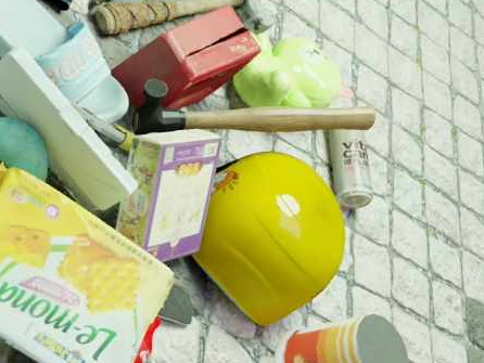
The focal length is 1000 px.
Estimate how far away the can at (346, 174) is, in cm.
146.6
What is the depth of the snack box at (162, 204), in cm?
113.8
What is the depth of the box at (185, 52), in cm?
127.4
